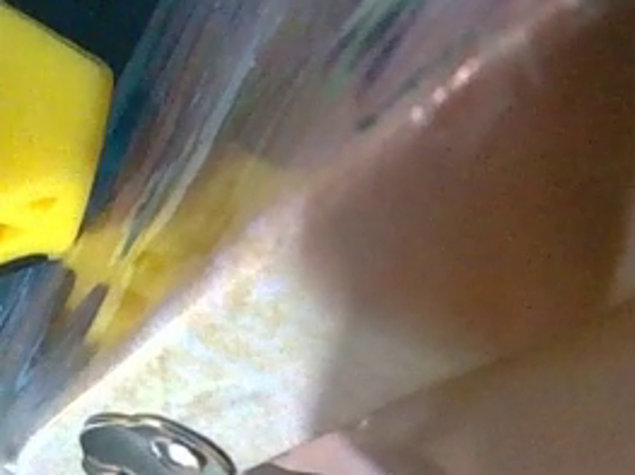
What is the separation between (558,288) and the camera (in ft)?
0.18

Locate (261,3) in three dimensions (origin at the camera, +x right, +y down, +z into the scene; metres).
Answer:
(-0.005, -0.024, 0.103)

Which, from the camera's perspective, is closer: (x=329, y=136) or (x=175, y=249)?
(x=329, y=136)

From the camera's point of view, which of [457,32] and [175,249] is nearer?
[457,32]

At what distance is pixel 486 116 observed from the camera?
4.5 cm

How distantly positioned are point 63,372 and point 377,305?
4.9cm

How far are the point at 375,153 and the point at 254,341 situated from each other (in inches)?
0.90

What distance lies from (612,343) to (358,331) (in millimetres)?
17

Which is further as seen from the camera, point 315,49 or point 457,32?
point 315,49

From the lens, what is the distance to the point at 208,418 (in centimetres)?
8.2

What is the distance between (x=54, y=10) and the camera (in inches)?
26.85

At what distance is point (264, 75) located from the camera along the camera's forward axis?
82 mm

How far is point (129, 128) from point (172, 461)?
0.08 m

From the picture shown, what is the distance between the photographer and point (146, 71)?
186 mm

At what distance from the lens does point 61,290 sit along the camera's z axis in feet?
0.44

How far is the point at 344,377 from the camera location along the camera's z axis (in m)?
0.07

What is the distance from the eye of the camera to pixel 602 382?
0.206 feet

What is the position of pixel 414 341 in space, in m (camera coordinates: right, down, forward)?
(0.006, 0.007, 0.063)

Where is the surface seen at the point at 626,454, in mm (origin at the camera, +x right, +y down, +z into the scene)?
(24, 17, 71)
